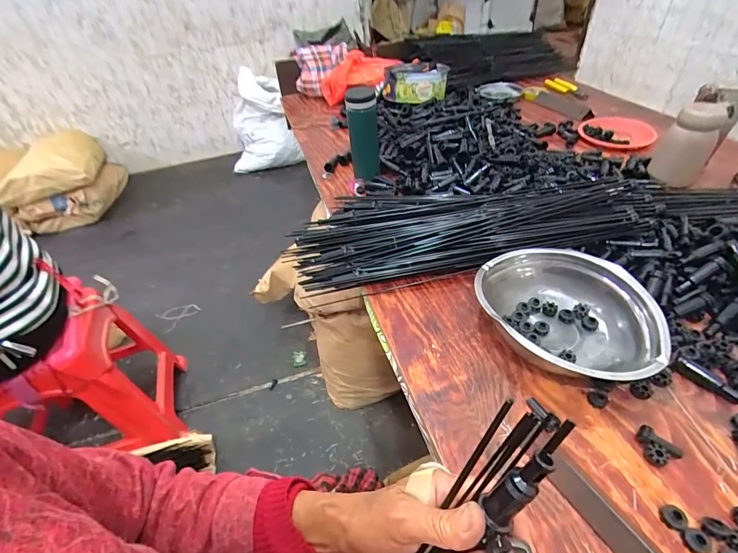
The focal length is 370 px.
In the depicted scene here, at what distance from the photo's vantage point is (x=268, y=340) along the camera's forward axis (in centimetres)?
153.5

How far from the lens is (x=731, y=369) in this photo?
1.394 ft

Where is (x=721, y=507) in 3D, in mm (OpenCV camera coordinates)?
(325, 213, 337)

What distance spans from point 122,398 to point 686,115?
4.693 ft

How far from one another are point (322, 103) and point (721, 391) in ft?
4.117

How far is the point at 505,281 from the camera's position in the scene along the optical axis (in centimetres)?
54.1

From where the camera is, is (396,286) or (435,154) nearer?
(396,286)

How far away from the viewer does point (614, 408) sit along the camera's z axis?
414mm

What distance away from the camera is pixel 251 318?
1.652 meters

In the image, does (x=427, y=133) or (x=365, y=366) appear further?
(x=365, y=366)

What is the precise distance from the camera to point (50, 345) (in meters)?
0.890

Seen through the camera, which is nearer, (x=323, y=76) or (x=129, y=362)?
(x=323, y=76)

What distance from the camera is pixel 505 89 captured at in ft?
4.046

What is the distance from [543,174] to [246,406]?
1.167 metres

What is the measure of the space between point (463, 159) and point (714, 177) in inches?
21.05

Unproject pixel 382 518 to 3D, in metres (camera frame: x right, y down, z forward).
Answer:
(0.009, 0.166, 0.251)

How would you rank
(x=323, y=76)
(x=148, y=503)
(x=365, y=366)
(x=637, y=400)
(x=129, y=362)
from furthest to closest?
(x=129, y=362) > (x=323, y=76) > (x=365, y=366) > (x=637, y=400) > (x=148, y=503)

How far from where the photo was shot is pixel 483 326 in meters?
0.509

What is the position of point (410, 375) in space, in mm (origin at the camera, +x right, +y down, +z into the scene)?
(53, 126, 466)

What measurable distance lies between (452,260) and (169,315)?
5.097 ft

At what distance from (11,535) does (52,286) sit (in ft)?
3.151

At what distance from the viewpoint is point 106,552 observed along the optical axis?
0.189 m

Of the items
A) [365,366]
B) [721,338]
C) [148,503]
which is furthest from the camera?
[365,366]
